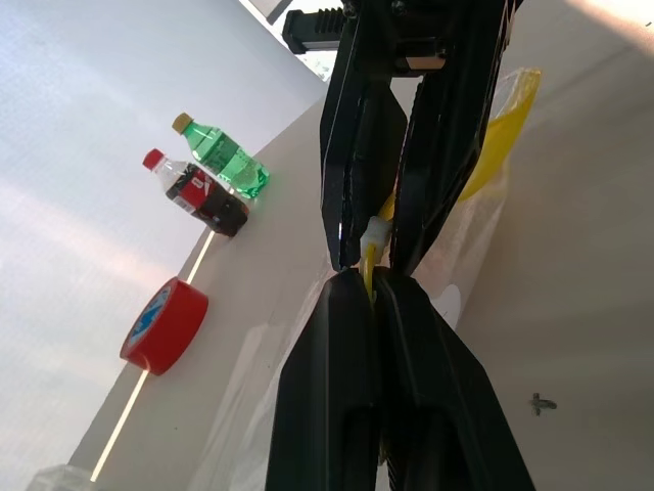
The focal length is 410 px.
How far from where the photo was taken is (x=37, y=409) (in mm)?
680

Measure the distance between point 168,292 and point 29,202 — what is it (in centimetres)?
46.8

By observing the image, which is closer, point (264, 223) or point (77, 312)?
point (264, 223)

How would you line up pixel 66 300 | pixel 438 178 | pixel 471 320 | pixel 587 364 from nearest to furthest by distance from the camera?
pixel 438 178, pixel 587 364, pixel 471 320, pixel 66 300

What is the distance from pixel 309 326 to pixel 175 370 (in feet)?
1.41

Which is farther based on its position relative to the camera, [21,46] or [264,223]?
[21,46]

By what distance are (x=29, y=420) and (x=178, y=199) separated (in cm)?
47.3

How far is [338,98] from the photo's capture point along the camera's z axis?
115 mm

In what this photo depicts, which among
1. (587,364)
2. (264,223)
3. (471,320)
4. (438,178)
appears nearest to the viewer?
(438,178)

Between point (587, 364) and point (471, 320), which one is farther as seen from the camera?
point (471, 320)

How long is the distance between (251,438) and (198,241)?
1.762 ft

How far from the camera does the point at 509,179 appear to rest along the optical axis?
211mm

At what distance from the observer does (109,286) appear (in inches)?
32.00

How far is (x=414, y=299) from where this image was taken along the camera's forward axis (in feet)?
0.25

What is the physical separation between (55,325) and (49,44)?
57.6 centimetres

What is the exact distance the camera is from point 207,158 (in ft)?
1.94

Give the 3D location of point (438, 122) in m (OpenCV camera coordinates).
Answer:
(0.027, -0.031, 0.098)

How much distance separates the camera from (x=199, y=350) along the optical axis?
0.43 meters

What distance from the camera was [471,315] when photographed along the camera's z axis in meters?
0.17

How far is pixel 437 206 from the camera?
97 mm

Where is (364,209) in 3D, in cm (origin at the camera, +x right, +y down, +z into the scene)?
(1.0, -1.1, 11.3)

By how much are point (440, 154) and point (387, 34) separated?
46 millimetres

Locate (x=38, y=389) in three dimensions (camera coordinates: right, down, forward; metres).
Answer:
(-0.497, 0.243, 0.690)
